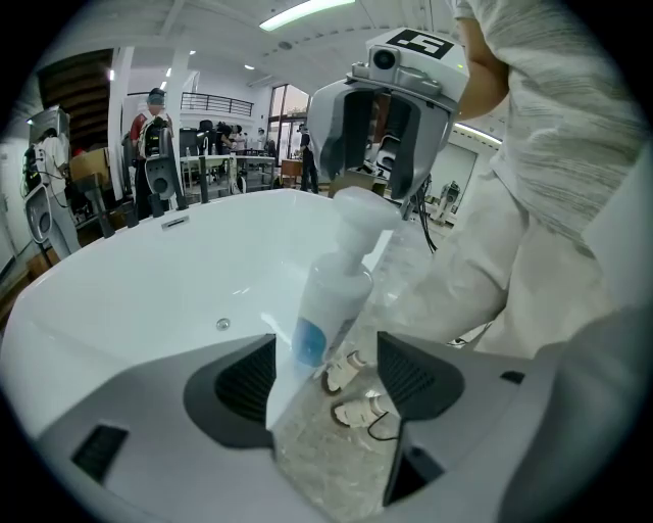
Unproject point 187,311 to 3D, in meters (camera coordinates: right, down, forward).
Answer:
(-0.632, 0.223, 0.537)

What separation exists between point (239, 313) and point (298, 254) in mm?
500

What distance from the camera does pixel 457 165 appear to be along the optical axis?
3.660m

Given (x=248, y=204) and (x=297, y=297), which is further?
(x=297, y=297)

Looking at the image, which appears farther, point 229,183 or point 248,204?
point 229,183

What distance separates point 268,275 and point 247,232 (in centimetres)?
29.9

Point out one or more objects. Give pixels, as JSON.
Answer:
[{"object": "bottle", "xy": [328, 302]}]

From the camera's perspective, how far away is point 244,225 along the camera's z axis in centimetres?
72.5

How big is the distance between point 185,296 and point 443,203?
5.598m

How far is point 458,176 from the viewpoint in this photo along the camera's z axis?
3775 millimetres

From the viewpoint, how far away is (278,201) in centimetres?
86.9

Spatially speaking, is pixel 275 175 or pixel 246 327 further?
pixel 275 175

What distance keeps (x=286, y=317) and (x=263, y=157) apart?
308.2cm

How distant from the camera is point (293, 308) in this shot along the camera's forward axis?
2.552ft

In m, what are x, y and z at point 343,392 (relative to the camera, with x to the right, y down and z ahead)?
(0.069, 0.562, 0.541)

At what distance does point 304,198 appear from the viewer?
914mm

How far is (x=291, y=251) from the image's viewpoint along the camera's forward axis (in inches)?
39.76

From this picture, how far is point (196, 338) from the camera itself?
0.513 meters
